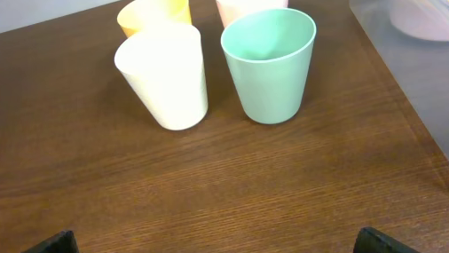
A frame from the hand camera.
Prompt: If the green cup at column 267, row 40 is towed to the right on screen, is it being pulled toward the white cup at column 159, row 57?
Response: no

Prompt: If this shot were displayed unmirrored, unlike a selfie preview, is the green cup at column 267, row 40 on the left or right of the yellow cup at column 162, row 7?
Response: right

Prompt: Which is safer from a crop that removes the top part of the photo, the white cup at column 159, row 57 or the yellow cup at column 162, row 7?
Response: the white cup

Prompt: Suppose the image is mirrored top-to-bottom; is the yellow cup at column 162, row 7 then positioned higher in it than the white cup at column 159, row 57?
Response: no

